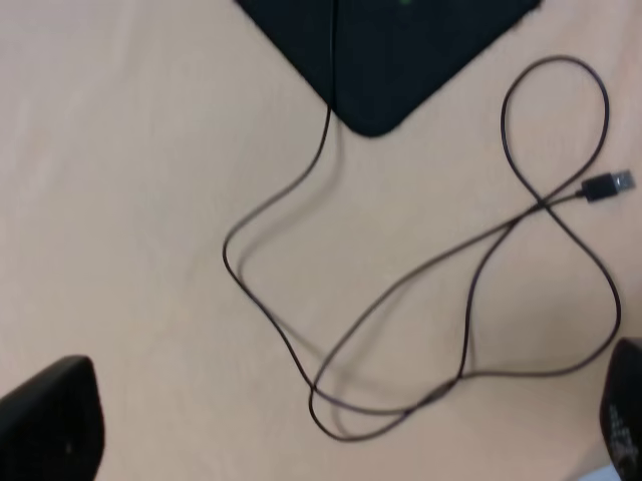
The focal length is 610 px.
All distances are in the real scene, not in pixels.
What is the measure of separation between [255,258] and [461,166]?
146mm

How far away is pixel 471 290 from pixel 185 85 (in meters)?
0.229

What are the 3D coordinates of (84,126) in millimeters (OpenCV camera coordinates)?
(-156, -73, 407)

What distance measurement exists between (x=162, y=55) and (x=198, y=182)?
87mm

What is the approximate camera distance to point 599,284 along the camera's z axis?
15.19 inches

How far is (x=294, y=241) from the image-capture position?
0.397 metres

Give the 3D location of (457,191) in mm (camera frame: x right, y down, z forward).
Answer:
(88, -29, 391)

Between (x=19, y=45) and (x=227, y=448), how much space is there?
30.0 cm

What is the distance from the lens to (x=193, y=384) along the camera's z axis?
39.9 centimetres

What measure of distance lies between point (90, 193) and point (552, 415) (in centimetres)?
32.9

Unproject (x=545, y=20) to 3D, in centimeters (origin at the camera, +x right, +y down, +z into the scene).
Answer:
(14.2, -13.7, 38.9)

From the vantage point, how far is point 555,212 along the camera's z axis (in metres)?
0.388

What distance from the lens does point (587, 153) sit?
387 mm

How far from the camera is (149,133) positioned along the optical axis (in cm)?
40.4

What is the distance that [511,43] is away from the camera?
39.1 centimetres

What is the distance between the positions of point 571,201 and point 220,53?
24.5cm

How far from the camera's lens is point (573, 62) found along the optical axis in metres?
0.388

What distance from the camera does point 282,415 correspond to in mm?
395
